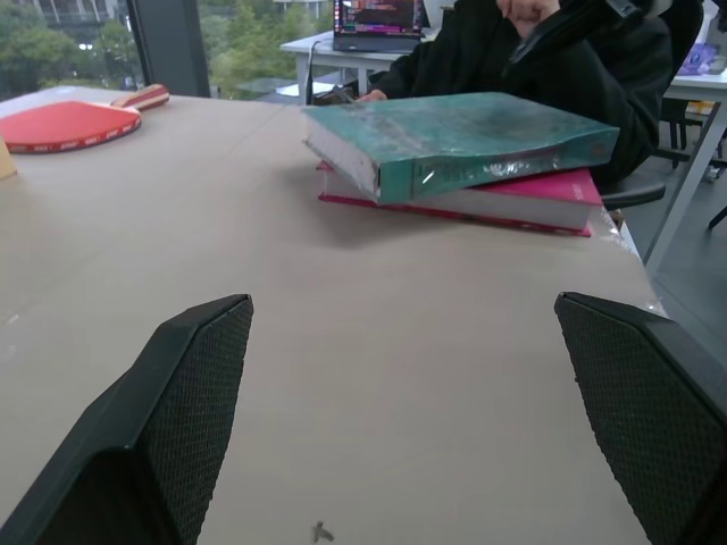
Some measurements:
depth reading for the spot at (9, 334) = 9.0 inches
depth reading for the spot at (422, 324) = 9.6 inches
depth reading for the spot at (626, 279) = 11.4 inches
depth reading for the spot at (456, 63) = 32.3 inches
